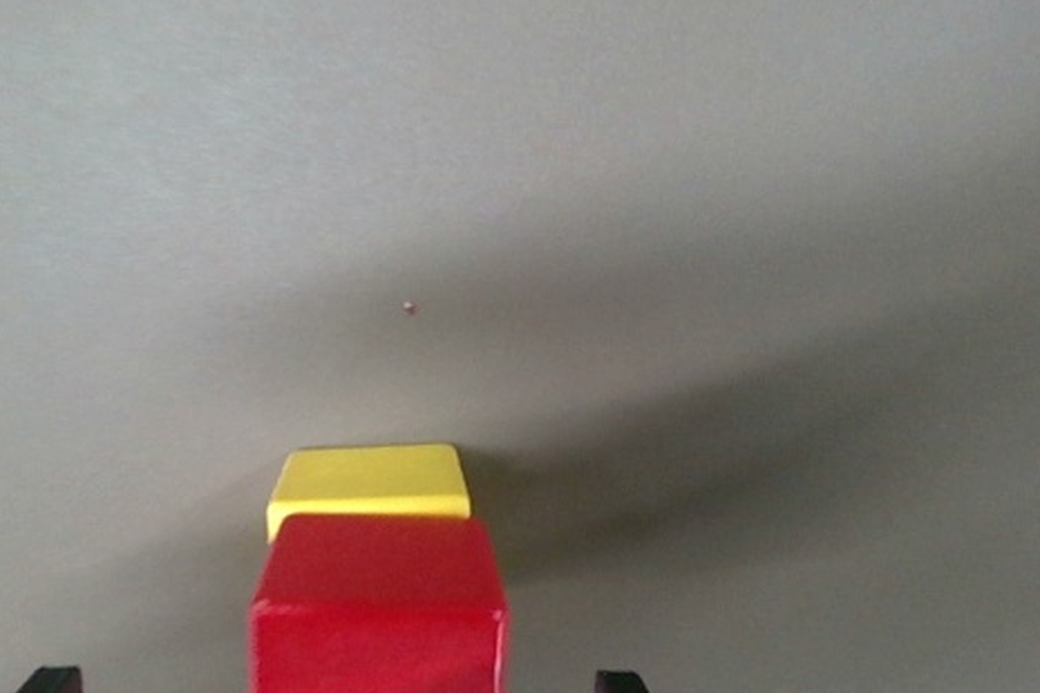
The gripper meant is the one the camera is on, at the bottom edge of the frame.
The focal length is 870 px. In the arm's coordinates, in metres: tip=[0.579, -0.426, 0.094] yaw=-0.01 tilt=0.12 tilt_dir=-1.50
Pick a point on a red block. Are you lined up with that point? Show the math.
Red block: pixel (381, 678)
Where the gripper would land: (342, 685)
Offset right in the image ~ 0.008 m
Offset up in the image ~ 0.001 m
Image right, in the arm's axes = (cos(yaw), sin(yaw)) = (cos(-0.01), sin(-0.01)) = (1.000, -0.010)
Image up, in the arm's axes = (-sin(yaw), cos(yaw)) = (0.010, 1.000)
Move = offset right * image right + offset up * image up = 0.008 * (1.000, -0.010) + 0.001 * (0.010, 1.000) = (0.008, 0.001) m
New position = tip + move = (0.579, -0.426) + (0.008, 0.001) = (0.587, -0.425) m
Length of the move = sqrt(0.008**2 + 0.001**2) = 0.008 m
Lined up (within 0.02 m)? 0.008 < 0.02, so yes
